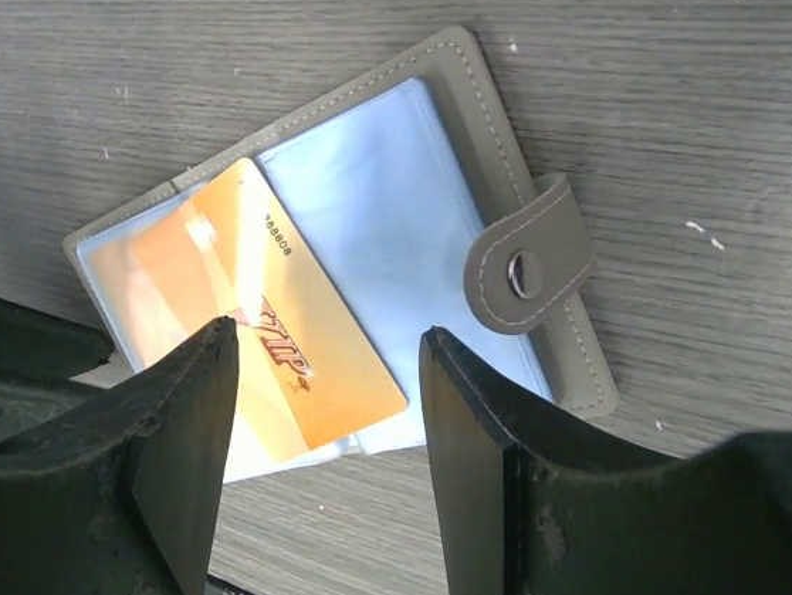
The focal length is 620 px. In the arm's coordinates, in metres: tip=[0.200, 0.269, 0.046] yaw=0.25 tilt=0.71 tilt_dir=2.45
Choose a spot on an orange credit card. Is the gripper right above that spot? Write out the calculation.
Orange credit card: at (222, 263)
Going straight down, the gripper lands at: (372, 299)
Offset right in the picture ≈ -0.046 m
Offset up in the picture ≈ 0.006 m
Picture right, in the arm's axes = (cos(yaw), sin(yaw)) = (cos(0.25), sin(0.25)) = (0.969, 0.247)
Picture up, in the arm's axes = (-sin(yaw), cos(yaw)) = (-0.247, 0.969)
Move = offset right × picture right + offset up × picture up = -0.046 × (0.969, 0.247) + 0.006 × (-0.247, 0.969) = (-0.046, -0.006) m
New position = tip + move = (0.200, 0.269) + (-0.046, -0.006) = (0.154, 0.263) m
Distance to move = √((-0.046)² + (-0.006)²) = 0.046 m
Lined up (within 0.02 m)? 0.046 ≥ 0.02, so no
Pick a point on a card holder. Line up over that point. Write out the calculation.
Card holder: at (525, 270)
Going straight down, the gripper lands at: (372, 299)
Offset right in the picture ≈ 0.044 m
Offset up in the picture ≈ 0.022 m
Picture right, in the arm's axes = (cos(yaw), sin(yaw)) = (cos(0.25), sin(0.25)) = (0.969, 0.247)
Picture up, in the arm's axes = (-sin(yaw), cos(yaw)) = (-0.247, 0.969)
Move = offset right × picture right + offset up × picture up = 0.044 × (0.969, 0.247) + 0.022 × (-0.247, 0.969) = (0.037, 0.032) m
New position = tip + move = (0.200, 0.269) + (0.037, 0.032) = (0.237, 0.301) m
Distance to move = √(0.037² + 0.032²) = 0.049 m
Already lined up (within 0.02 m)? 0.049 ≥ 0.02, so no
